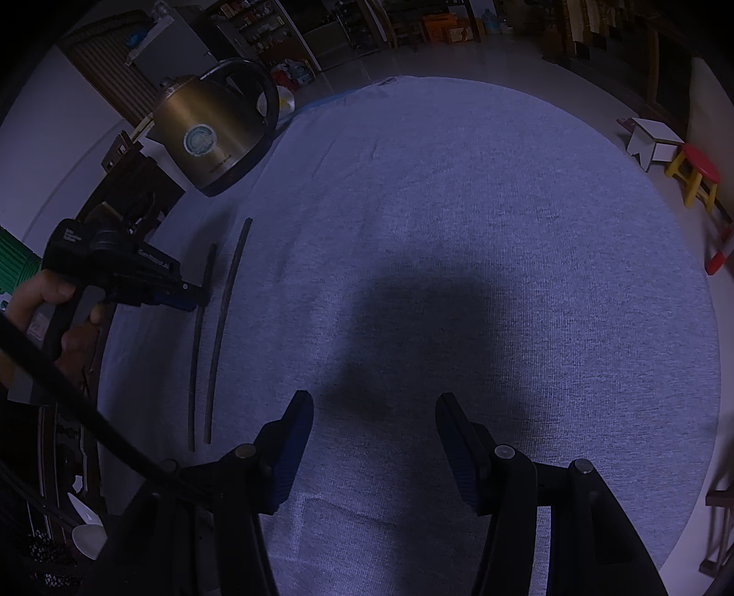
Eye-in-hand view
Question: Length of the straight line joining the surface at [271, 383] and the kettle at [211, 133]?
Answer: ~37.3 cm

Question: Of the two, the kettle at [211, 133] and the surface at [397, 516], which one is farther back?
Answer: The kettle at [211, 133], it's more distant.

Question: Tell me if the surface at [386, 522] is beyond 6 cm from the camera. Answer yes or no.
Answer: yes

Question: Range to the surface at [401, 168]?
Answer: Somewhere near 23.1 cm.

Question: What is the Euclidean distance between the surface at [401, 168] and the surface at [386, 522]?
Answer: About 27.3 cm apart.

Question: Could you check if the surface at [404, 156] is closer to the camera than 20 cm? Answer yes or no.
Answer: no

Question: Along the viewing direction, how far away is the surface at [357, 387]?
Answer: The depth is 16.5 cm.

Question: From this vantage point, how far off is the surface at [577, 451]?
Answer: Approximately 10.6 cm.

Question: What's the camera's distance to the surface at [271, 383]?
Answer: I'd estimate 18.9 cm.

